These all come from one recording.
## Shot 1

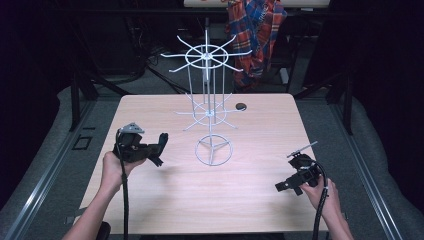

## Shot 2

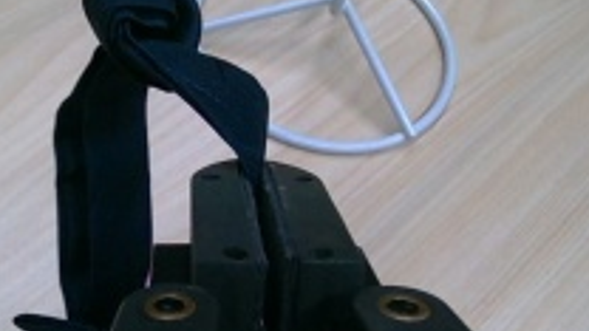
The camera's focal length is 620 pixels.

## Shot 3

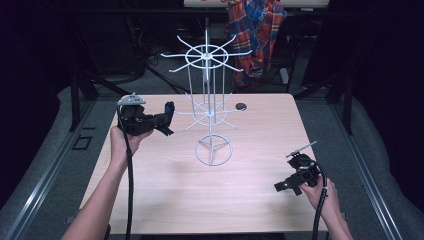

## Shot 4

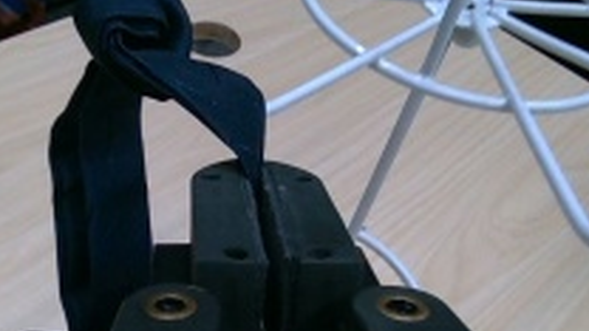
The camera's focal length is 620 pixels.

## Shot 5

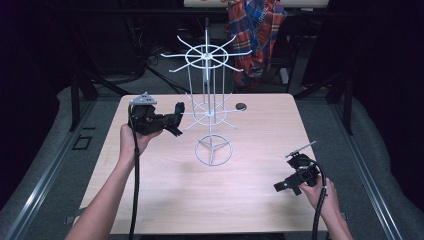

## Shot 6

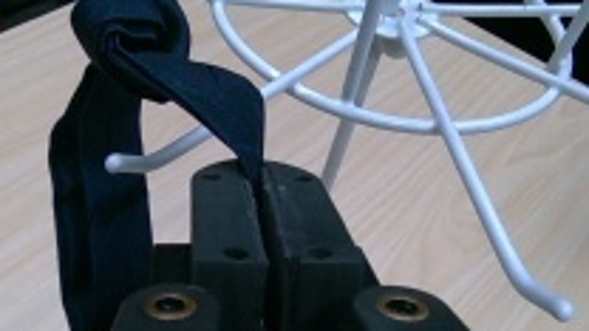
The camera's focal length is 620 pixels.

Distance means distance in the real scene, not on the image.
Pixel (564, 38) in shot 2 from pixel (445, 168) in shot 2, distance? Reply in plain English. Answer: The 3D distance between pixel (564, 38) in shot 2 and pixel (445, 168) in shot 2 comes to 12.6cm.
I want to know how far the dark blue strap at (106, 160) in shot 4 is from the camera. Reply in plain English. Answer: The camera is separated from the dark blue strap at (106, 160) in shot 4 by 12.7cm.
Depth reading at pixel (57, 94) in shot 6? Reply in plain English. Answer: Along the camera's viewing axis, pixel (57, 94) in shot 6 is 42.7cm out.
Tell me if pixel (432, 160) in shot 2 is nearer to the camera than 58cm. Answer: yes
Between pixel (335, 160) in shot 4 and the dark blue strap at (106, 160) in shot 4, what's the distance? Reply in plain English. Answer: In the real scene, pixel (335, 160) in shot 4 and the dark blue strap at (106, 160) in shot 4 are separated by 32.6cm, point to point.
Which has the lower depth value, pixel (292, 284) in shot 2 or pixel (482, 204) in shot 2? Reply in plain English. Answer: Comparing how far pixel (292, 284) in shot 2 and pixel (482, 204) in shot 2 are from the camera, the nearer is pixel (292, 284) in shot 2.
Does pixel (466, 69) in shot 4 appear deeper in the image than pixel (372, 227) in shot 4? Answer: yes
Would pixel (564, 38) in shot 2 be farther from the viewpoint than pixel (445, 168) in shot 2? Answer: yes
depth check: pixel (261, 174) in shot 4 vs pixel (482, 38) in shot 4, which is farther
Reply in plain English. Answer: Between pixel (261, 174) in shot 4 and pixel (482, 38) in shot 4, the more distant from the lens is pixel (482, 38) in shot 4.
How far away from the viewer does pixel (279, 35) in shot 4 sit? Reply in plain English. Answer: Pixel (279, 35) in shot 4 appears at a camera distance of 54.2cm.
